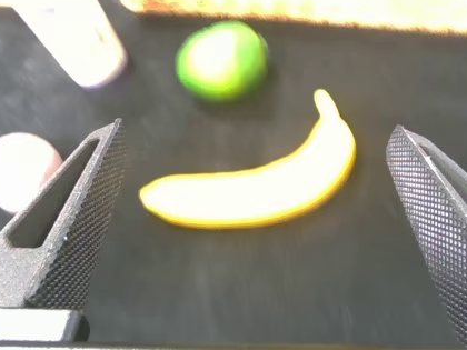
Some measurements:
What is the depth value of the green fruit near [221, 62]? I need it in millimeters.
about 305mm
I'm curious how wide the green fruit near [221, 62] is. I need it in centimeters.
about 8.2cm
